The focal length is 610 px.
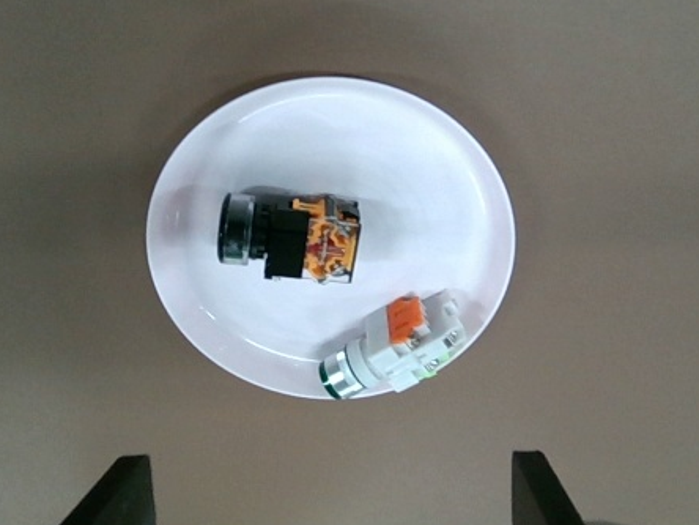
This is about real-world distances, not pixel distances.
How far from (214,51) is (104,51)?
1.96 inches

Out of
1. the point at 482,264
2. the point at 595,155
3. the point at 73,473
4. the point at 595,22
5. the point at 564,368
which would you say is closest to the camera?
the point at 595,22

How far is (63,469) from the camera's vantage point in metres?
0.409

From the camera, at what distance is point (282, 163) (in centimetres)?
30.1

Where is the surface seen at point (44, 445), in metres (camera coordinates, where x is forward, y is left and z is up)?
(0.398, 0.194, -0.117)

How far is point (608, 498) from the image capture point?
1.406 feet

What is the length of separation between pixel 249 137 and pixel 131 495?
19.0cm

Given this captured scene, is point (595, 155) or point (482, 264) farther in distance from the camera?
point (482, 264)

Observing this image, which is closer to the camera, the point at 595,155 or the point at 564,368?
the point at 595,155

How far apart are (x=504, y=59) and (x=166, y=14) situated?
154mm

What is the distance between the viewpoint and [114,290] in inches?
13.39

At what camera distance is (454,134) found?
0.941ft

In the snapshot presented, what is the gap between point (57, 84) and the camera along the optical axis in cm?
28.4

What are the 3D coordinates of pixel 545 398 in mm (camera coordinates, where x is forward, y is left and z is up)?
(381, -123, -85)

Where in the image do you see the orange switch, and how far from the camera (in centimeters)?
(288, 237), 29.0 centimeters

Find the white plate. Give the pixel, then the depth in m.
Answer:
(454, 193), 0.308 m

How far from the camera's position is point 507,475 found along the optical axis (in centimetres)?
41.5

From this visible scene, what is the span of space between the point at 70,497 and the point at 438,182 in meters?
0.329

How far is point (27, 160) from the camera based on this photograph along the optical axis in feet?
0.991
